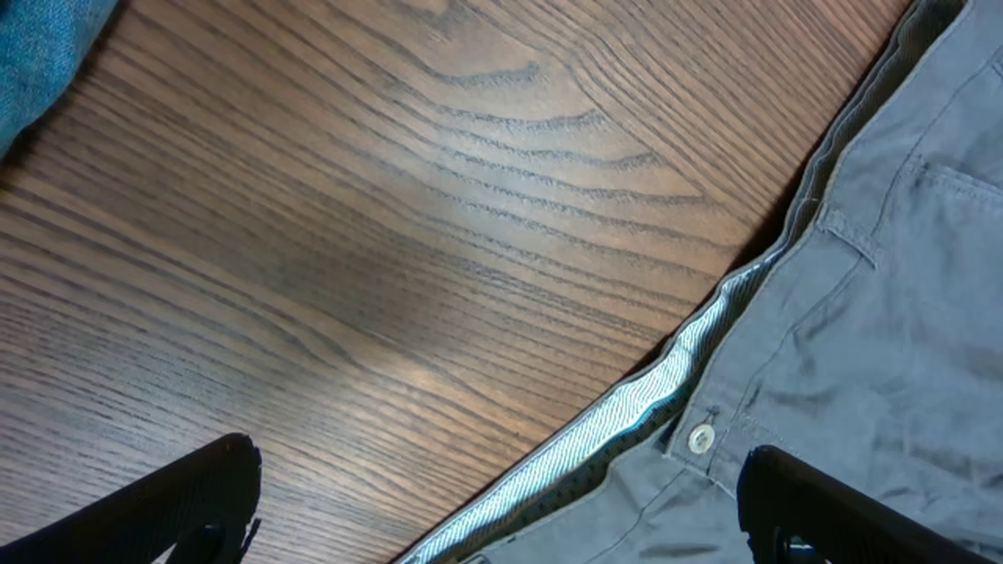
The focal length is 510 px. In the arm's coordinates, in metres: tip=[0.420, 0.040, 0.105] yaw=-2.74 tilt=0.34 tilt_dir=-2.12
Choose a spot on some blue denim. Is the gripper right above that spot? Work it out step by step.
Blue denim: pixel (50, 28)
Going straight down, the gripper lands at: (420, 298)
Gap right in the picture ~ -0.096 m
Gap up in the picture ~ 0.086 m
Picture right, in the arm's axes = (cos(yaw), sin(yaw)) = (cos(-2.74), sin(-2.74)) = (-0.920, -0.391)
Picture up, in the arm's axes = (-sin(yaw), cos(yaw)) = (0.391, -0.920)
Move = gap right * picture right + gap up * picture up = -0.096 * (-0.920, -0.391) + 0.086 * (0.391, -0.920) = (0.122, -0.042) m
Target = tip + move = (0.420, 0.040) + (0.122, -0.042) = (0.542, -0.002) m
Length of the move = sqrt(0.122**2 + (-0.042)**2) = 0.129 m
Lined up (within 0.02 m)? 0.129 >= 0.02, so no
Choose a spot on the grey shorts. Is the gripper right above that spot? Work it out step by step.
Grey shorts: pixel (843, 365)
Going straight down, the gripper lands at: (420, 298)
Gap right in the picture ~ 0.227 m
Gap up in the picture ~ -0.054 m
Picture right, in the arm's axes = (cos(yaw), sin(yaw)) = (cos(-2.74), sin(-2.74)) = (-0.920, -0.391)
Picture up, in the arm's axes = (-sin(yaw), cos(yaw)) = (0.391, -0.920)
Move = gap right * picture right + gap up * picture up = 0.227 * (-0.920, -0.391) + (-0.054) * (0.391, -0.920) = (-0.230, -0.039) m
Target = tip + move = (0.420, 0.040) + (-0.230, -0.039) = (0.190, 0.001) m
Length of the move = sqrt((-0.230)**2 + (-0.039)**2) = 0.233 m
Lined up (within 0.02 m)? 0.233 >= 0.02, so no
